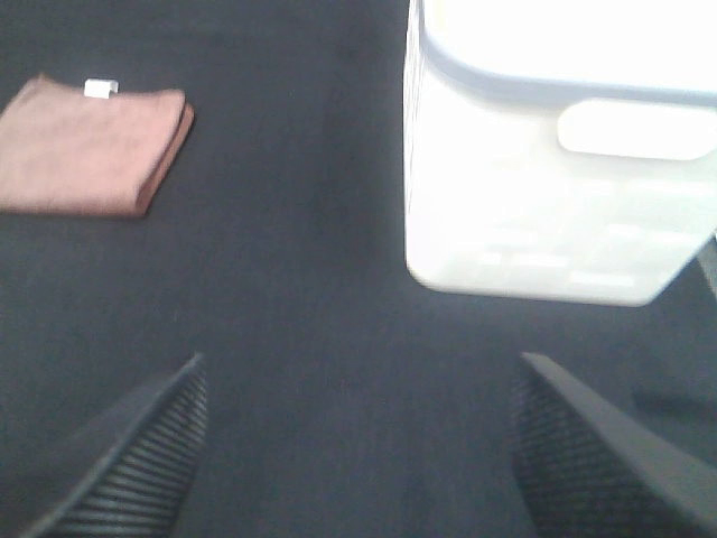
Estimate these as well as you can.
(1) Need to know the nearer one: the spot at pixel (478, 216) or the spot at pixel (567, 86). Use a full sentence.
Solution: For the spot at pixel (478, 216) versus the spot at pixel (567, 86), closer to the camera is the spot at pixel (567, 86).
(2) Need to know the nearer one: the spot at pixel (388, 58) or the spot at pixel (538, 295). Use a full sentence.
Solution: For the spot at pixel (388, 58) versus the spot at pixel (538, 295), closer to the camera is the spot at pixel (538, 295).
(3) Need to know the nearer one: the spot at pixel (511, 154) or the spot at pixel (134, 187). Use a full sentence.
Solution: For the spot at pixel (511, 154) versus the spot at pixel (134, 187), closer to the camera is the spot at pixel (511, 154).
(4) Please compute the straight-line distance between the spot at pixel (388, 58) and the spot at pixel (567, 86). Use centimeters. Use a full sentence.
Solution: A straight line from the spot at pixel (388, 58) to the spot at pixel (567, 86) would be 41.2 cm long.
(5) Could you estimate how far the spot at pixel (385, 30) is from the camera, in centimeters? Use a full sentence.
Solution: From where the picture was taken, the spot at pixel (385, 30) is about 72.0 cm away.
